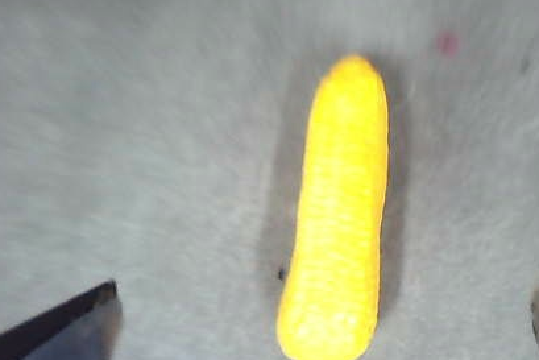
Query: In gripper-forward terms, how far away is the corn at x=336, y=215 from the tips in centimeters? Round it. Format: JSON
Result: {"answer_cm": 11}
